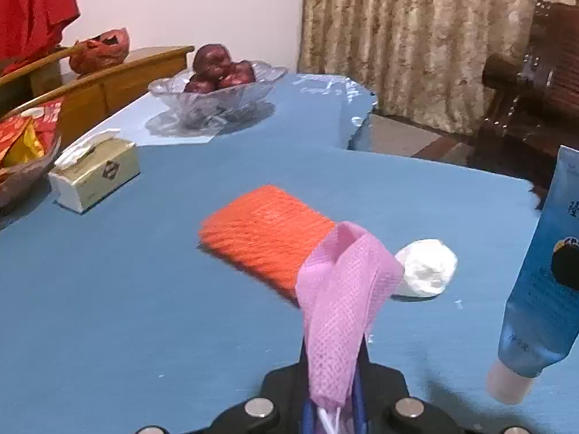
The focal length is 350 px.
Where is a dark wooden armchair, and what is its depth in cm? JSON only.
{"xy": [576, 81], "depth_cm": 125.0}
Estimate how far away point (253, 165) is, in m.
0.472
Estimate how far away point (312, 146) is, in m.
0.523
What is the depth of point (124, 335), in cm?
25.1
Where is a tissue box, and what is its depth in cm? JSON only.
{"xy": [96, 172], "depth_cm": 37.4}
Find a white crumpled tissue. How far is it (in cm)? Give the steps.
Position in the image: (427, 267)
Edge pixels: (424, 298), (427, 239)
Size in the image = sqrt((427 - 424)^2 + (298 - 239)^2) = 59 px
True size: about 5.0 cm
Distance from the camera = focal length * true size / size in the image = 350 * 5.0 / 59 = 29.7 cm
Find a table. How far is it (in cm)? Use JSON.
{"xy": [44, 338], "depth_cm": 23.4}
